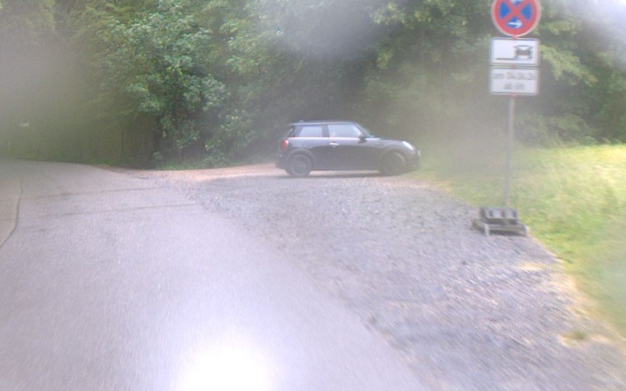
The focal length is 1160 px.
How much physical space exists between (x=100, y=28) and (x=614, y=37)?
19.8 m

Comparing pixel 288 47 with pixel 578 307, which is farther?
pixel 288 47

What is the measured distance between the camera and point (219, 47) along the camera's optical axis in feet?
143

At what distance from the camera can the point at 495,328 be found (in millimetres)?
8738

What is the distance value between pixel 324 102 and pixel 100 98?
29.2ft

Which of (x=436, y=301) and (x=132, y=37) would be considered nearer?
(x=436, y=301)

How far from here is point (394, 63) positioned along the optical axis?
39215 mm

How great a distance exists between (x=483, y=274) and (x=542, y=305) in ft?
5.99

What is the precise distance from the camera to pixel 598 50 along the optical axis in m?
37.6

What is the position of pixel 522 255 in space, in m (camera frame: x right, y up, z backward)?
(2.27, -0.61, -13.00)

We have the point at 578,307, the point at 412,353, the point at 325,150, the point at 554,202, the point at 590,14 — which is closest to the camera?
the point at 412,353

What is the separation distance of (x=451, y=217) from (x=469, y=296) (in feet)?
22.7

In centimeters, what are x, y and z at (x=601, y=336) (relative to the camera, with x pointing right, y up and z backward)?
(202, -94, -848)

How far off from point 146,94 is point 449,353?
34.2m

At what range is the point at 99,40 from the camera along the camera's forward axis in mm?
46811

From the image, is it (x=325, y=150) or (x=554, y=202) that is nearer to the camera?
(x=554, y=202)

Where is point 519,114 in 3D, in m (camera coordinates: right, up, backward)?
(6.36, 2.41, -36.55)

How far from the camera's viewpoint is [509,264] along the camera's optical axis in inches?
480

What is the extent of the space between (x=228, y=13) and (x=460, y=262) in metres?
31.9

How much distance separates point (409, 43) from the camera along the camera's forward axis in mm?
41752

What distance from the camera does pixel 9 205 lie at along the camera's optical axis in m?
24.3

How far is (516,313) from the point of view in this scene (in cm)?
937

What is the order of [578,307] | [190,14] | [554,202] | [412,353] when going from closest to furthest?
[412,353] < [578,307] < [554,202] < [190,14]
